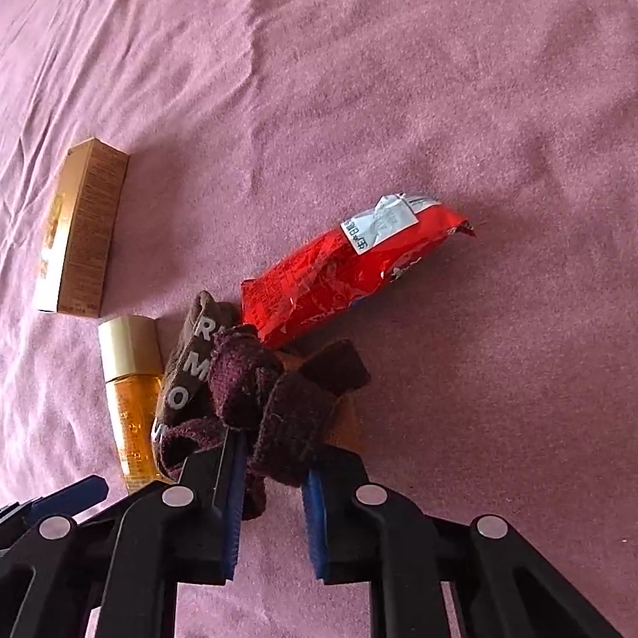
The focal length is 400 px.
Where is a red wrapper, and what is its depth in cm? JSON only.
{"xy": [349, 262], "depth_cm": 15.5}
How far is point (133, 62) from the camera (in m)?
0.28
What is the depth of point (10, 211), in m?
0.36
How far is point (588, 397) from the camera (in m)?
0.13
